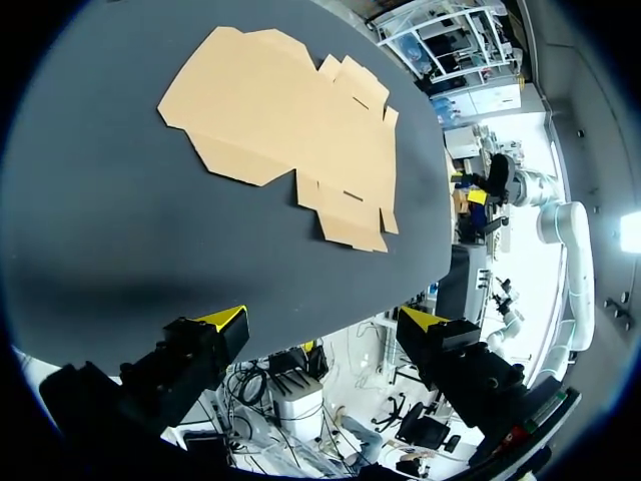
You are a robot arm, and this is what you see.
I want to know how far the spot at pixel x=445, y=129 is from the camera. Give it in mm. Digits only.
3045
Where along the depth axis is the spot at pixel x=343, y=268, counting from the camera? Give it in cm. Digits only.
29.9
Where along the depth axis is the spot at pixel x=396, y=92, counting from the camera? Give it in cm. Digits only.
44.5
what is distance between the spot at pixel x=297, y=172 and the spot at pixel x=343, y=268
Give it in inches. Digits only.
5.7
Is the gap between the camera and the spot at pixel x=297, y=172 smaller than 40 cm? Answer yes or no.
yes
